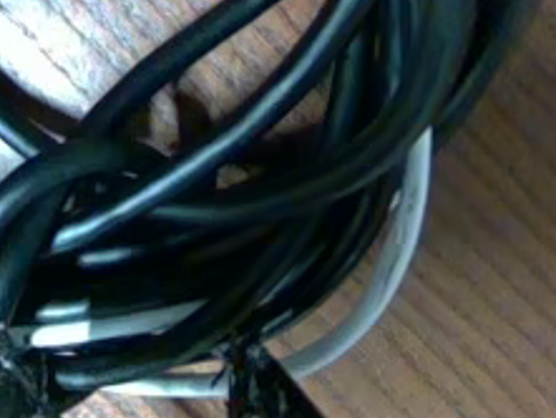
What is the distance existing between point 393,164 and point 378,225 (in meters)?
0.014

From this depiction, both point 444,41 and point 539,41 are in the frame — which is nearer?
point 444,41

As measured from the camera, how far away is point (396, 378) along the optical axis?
0.433ft

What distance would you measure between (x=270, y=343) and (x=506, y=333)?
35 millimetres

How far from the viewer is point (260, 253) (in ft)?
0.362

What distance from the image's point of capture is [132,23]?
11.1cm

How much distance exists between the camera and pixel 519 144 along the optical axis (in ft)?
0.395

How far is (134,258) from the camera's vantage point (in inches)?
4.26

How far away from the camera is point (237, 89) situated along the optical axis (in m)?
0.115

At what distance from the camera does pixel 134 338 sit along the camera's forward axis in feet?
0.366

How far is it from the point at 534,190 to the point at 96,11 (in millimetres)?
66

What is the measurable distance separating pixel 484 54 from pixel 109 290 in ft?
0.187

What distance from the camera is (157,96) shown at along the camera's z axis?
114 millimetres

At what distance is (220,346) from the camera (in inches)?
4.46

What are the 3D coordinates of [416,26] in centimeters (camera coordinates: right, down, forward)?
(1.6, -2.1, 9.7)

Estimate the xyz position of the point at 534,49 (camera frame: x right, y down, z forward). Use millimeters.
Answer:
(34, -22, 116)

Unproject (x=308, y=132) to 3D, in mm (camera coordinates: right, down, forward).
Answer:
(4, -11, 116)

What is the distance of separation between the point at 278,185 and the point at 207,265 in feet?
0.054
